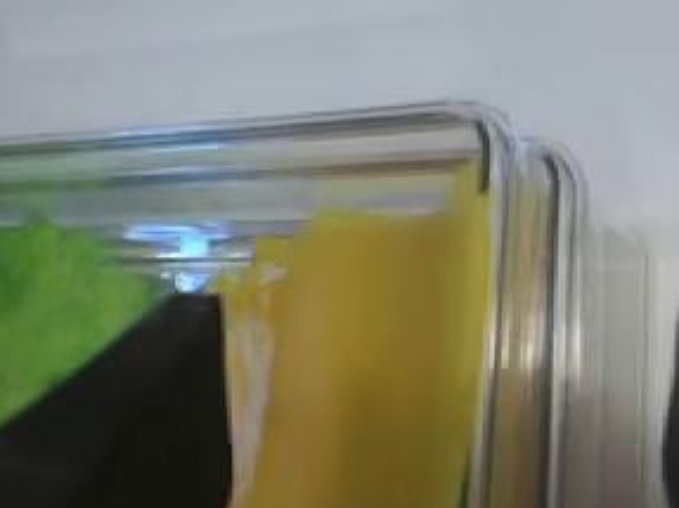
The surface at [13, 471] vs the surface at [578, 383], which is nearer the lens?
surface at [13, 471]
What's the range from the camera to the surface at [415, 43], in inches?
10.3
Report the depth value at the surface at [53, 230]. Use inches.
10.4
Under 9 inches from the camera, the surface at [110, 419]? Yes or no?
yes
